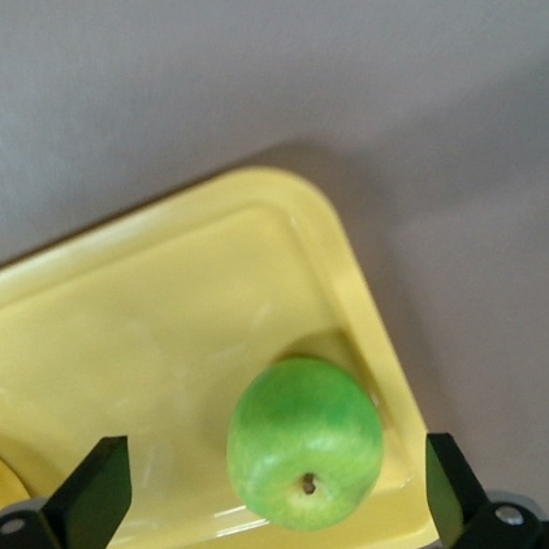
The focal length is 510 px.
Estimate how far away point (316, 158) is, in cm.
23.9
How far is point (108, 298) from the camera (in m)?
0.273
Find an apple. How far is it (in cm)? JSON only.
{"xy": [303, 433], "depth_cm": 23.2}
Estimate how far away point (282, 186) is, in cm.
21.5
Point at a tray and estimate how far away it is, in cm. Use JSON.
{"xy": [133, 329], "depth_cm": 28.2}
